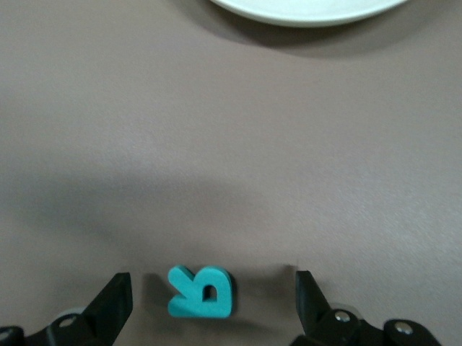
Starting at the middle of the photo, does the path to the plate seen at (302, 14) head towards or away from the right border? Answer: towards
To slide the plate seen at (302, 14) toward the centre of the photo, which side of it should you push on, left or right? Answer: right
